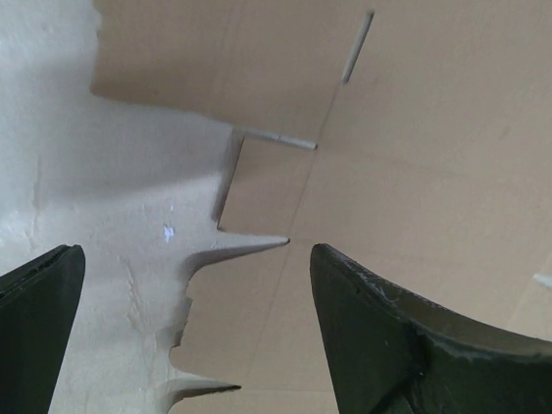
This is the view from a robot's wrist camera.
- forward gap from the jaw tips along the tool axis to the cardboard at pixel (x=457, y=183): 7 cm
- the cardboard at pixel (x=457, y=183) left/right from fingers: right by 13 cm
